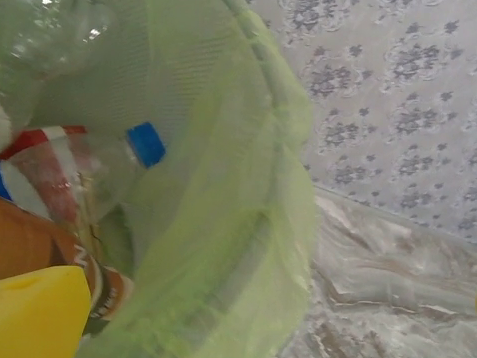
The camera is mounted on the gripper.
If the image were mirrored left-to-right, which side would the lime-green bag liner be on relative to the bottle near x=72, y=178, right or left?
Left.
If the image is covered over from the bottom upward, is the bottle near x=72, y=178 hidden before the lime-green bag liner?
Yes.
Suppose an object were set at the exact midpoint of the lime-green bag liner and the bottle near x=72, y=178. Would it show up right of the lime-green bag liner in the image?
No.
